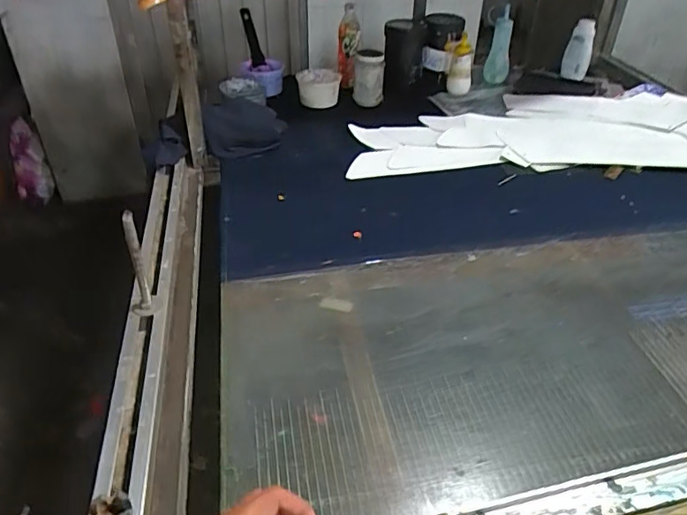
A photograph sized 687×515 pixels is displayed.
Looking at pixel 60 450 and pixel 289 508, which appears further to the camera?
pixel 60 450

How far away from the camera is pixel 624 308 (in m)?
0.799

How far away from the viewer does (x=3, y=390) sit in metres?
1.821

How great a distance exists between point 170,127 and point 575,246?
870 millimetres

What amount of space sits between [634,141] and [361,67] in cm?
69.9

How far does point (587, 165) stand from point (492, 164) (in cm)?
21.2

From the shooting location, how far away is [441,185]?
111.9cm

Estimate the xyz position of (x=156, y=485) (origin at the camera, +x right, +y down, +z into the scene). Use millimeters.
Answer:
(-194, 236, 562)

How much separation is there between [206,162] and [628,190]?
0.891 metres

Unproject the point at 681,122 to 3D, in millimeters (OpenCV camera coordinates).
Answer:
(790, -316, 1268)

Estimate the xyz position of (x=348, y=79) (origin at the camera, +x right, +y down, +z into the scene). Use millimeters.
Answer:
(13, -496, 1509)

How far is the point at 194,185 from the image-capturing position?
1169 mm

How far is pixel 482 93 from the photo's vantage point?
5.120 ft

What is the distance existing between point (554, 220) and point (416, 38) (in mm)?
799

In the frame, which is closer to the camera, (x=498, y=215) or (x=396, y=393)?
(x=396, y=393)

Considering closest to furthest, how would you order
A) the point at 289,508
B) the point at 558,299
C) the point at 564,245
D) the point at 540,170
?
1. the point at 289,508
2. the point at 558,299
3. the point at 564,245
4. the point at 540,170

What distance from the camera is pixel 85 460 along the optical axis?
1.640 metres

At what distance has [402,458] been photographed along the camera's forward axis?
23.63 inches

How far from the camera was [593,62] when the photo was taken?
1.713 m

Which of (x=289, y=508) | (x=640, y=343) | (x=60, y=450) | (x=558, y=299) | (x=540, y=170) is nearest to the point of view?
(x=289, y=508)

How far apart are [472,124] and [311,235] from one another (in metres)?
0.614

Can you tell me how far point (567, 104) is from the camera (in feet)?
4.556

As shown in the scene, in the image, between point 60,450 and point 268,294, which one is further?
point 60,450
